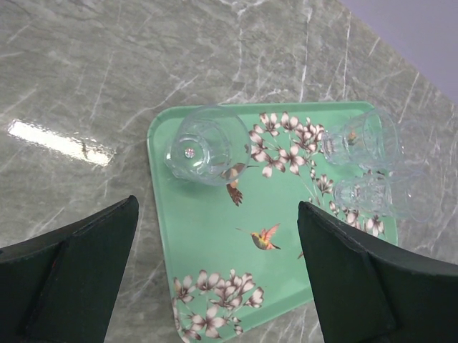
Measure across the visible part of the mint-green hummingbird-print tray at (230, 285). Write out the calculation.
Physical size ≈ 31.1 cm
Edges: (258, 103), (290, 310)
Size in the image = √((290 − 258)² + (310 − 103)²) = 209 px
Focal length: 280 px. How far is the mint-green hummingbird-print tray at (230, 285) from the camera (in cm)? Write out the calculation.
Distance = focal length × physical size ÷ size in the image = 280 × 31.1 ÷ 209 = 41.7 cm
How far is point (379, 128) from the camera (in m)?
0.518
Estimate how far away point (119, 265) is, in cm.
12.6
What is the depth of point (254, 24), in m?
0.435
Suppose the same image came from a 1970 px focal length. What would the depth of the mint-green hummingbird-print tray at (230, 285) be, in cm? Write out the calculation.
Distance = focal length × physical size ÷ size in the image = 1970 × 31.1 ÷ 209 = 293.1 cm
